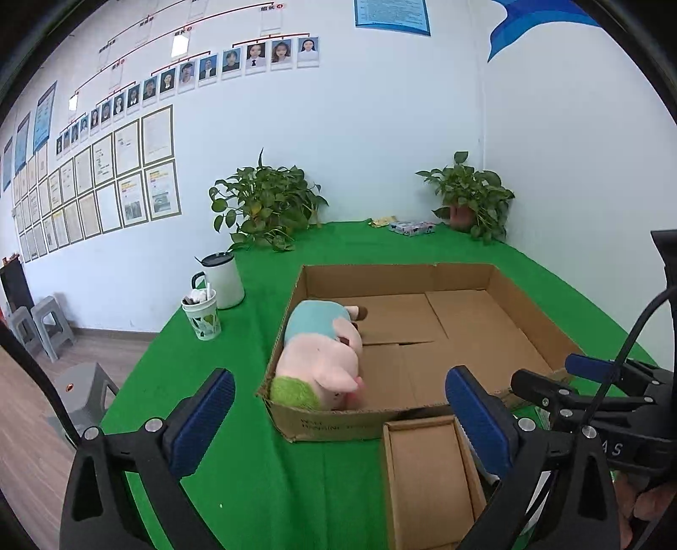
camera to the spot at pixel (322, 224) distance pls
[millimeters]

1214

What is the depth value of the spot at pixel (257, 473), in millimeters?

231

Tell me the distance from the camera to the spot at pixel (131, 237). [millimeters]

1212

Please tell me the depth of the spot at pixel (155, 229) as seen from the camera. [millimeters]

1207

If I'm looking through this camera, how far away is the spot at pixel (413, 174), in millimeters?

1152

